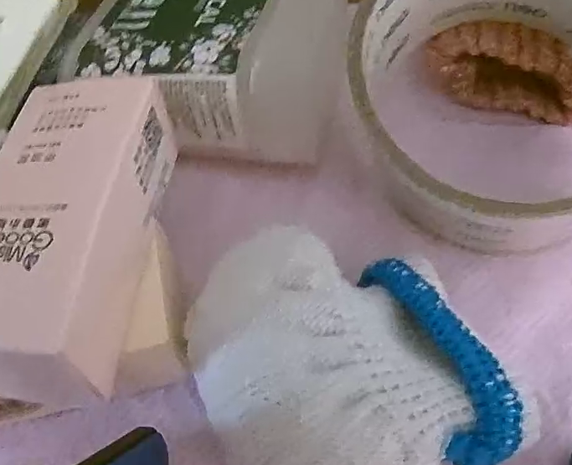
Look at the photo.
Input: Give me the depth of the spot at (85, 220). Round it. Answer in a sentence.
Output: The distance from the camera to the spot at (85, 220) is 13 centimeters.
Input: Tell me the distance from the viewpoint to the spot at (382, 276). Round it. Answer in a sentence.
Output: The spot at (382, 276) appears at a camera distance of 14 centimeters.
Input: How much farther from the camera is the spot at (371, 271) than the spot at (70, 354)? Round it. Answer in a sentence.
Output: The distance from the camera to the spot at (371, 271) minus the distance to the spot at (70, 354) comes out to 3 centimeters.
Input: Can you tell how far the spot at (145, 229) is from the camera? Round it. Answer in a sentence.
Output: Along the camera's viewing axis, the spot at (145, 229) is 15 centimeters out.
